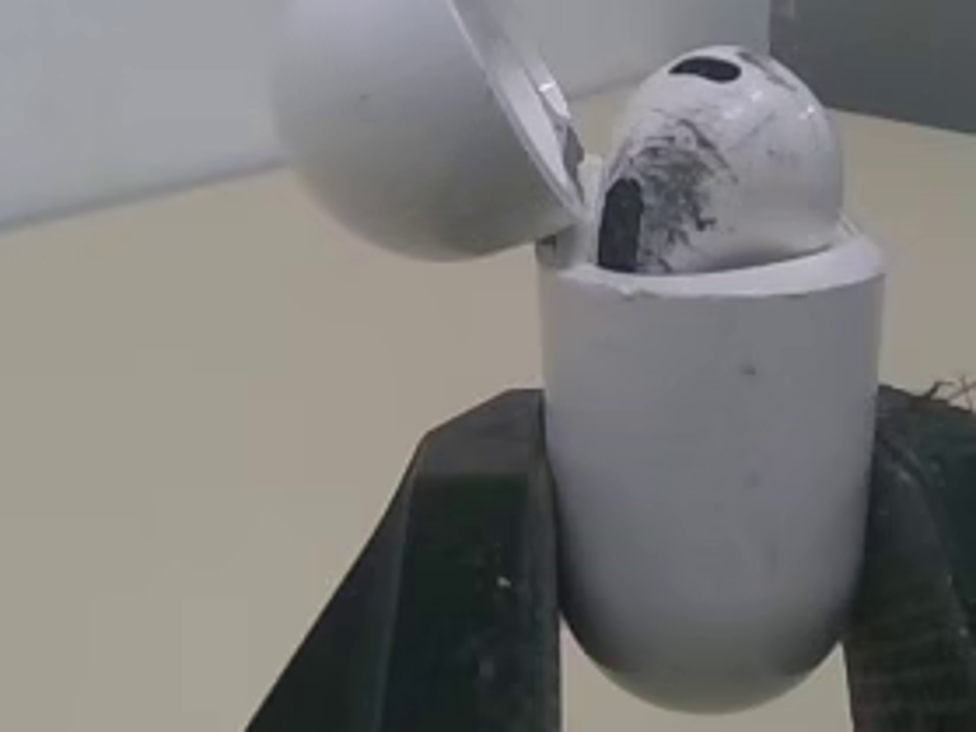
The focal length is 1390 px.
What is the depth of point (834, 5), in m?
0.852
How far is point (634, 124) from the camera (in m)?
0.078
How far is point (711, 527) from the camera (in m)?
0.077
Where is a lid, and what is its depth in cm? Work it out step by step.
Pixel: (414, 127)
Endpoints: (291, 167), (528, 40)
Span in pixels = √((528 - 291)² + (167 - 40)²) = 269 px
Physical span ≈ 1.5 cm
Depth = focal length · physical span / span in pixels = 1390 · 1.5 / 269 = 7.8 cm
